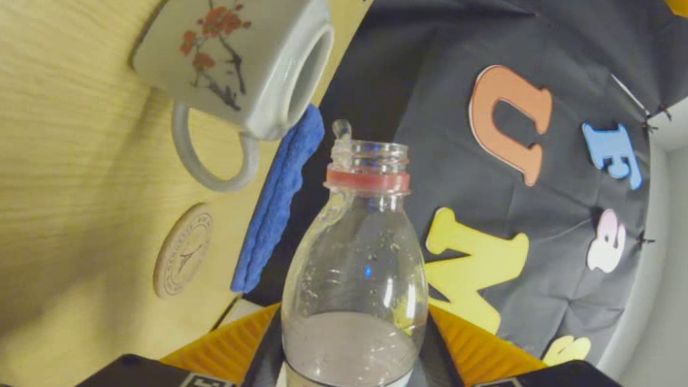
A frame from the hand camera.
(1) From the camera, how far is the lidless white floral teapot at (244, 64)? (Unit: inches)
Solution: That's 4.1 in.
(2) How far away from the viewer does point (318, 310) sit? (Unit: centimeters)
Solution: Its depth is about 10.5 cm.
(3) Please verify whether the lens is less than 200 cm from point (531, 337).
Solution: Yep.
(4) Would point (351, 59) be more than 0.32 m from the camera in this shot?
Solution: Yep.
